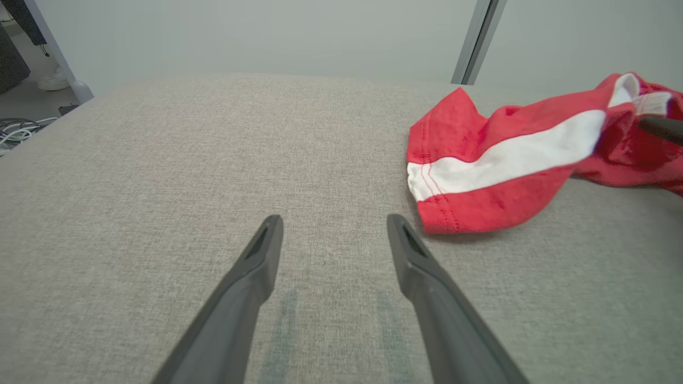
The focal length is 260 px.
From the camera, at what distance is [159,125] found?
24.5 cm

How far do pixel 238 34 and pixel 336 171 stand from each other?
572 millimetres

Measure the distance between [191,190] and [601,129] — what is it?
270mm

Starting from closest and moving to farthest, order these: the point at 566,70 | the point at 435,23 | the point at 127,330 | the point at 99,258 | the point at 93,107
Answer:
the point at 127,330 < the point at 99,258 < the point at 93,107 < the point at 435,23 < the point at 566,70

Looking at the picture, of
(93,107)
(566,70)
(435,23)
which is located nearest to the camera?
(93,107)

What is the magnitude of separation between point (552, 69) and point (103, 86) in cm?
115.4

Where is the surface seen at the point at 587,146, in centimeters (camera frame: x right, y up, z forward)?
(14.3, 3.3, 14.7)

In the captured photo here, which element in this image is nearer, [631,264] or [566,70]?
[631,264]

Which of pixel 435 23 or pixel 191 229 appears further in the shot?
pixel 435 23

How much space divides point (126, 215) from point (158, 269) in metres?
0.053

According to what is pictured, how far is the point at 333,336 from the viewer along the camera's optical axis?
12.5cm

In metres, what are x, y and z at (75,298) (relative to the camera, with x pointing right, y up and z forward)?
(-0.139, -0.049, 0.130)

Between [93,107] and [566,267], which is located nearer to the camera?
[566,267]

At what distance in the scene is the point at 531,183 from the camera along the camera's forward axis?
0.480ft

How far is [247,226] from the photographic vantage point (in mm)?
163

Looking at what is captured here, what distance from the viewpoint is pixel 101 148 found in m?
0.218

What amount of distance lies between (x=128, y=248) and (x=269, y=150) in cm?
11.6

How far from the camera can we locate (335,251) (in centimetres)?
15.4

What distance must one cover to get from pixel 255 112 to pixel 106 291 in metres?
0.195

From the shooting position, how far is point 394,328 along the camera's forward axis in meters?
0.129

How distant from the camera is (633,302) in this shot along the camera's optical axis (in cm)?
14.3

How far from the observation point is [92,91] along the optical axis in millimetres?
665

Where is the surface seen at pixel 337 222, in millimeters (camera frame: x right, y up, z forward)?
(-3, -11, 167)
